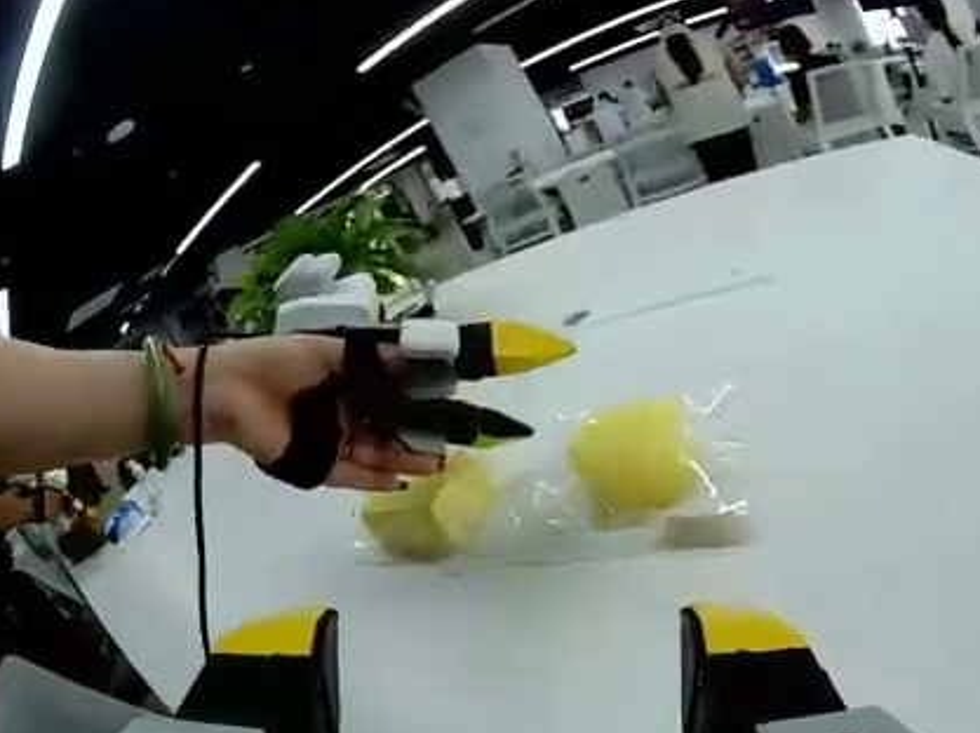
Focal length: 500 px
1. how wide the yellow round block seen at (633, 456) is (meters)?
The yellow round block seen at (633, 456): about 0.072 meters.
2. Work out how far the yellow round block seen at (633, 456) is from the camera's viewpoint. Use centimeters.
28.2 centimeters.
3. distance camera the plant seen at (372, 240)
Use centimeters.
The depth is 84.1 centimeters.
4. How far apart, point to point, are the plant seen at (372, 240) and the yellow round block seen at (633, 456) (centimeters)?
They're about 71.6 centimeters apart.
